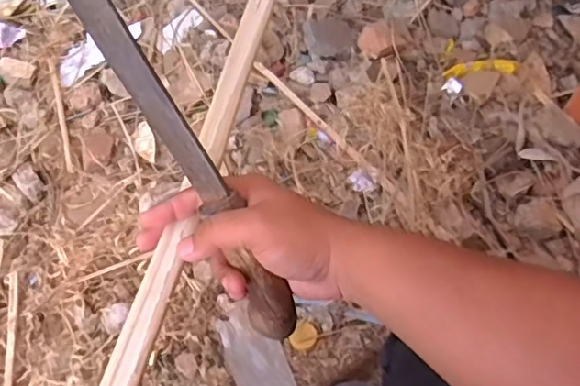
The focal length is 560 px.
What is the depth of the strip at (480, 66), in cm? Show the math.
Edges: (444, 71), (518, 66)
True size ≈ 13.3 cm
Size in pixels = √((518 − 444)² + (71 − 66)²) = 74 px
Distance from the camera = focal length × true size / size in pixels = 560 × 13.3 / 74 = 100.6 cm
